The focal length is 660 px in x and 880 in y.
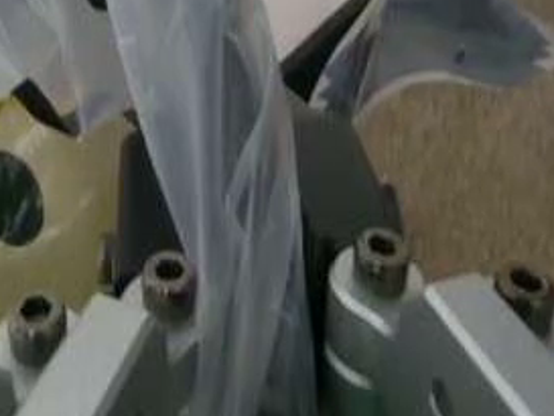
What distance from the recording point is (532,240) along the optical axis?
1.518ft

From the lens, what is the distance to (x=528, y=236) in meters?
0.465

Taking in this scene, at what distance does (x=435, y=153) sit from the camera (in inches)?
20.26

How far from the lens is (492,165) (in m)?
0.490

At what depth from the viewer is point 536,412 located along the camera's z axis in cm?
7.1

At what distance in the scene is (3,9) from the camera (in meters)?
0.139

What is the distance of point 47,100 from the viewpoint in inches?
5.39

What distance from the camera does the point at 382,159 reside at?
53.5 centimetres
